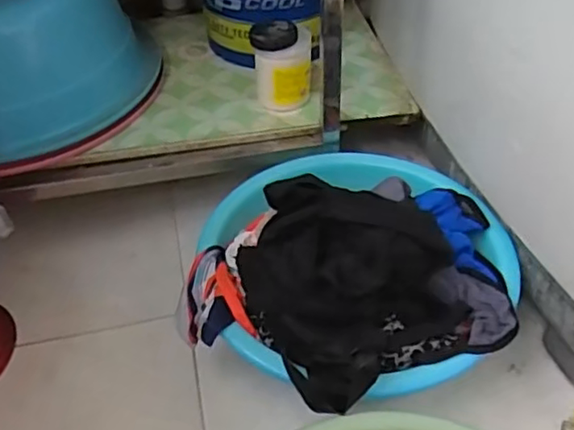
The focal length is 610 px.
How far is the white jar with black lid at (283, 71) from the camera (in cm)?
90.3
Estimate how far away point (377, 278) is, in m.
0.59
